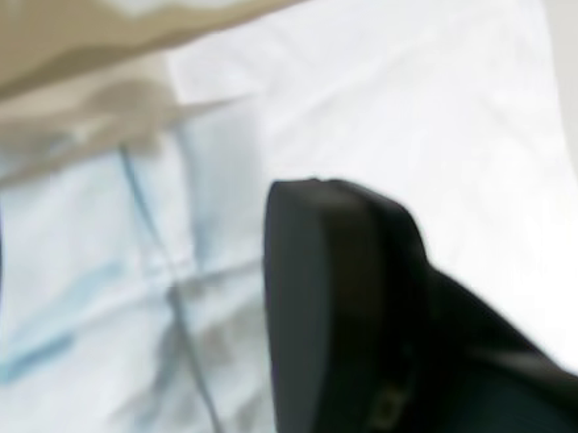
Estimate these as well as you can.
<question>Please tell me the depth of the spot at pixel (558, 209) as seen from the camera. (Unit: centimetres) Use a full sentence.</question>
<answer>The z-distance from the camera to the spot at pixel (558, 209) is 40.0 centimetres.</answer>
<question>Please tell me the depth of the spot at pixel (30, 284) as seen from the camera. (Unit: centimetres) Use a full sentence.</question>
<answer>The z-distance from the camera to the spot at pixel (30, 284) is 13.4 centimetres.</answer>
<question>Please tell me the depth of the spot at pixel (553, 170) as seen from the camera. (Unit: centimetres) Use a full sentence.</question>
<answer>The z-distance from the camera to the spot at pixel (553, 170) is 40.6 centimetres.</answer>
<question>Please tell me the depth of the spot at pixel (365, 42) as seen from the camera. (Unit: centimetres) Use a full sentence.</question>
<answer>The z-distance from the camera to the spot at pixel (365, 42) is 26.2 centimetres.</answer>
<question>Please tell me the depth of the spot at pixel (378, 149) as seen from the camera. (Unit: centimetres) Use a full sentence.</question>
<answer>The z-distance from the camera to the spot at pixel (378, 149) is 25.6 centimetres.</answer>
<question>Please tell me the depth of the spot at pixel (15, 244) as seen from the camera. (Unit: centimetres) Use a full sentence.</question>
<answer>The z-distance from the camera to the spot at pixel (15, 244) is 13.2 centimetres.</answer>
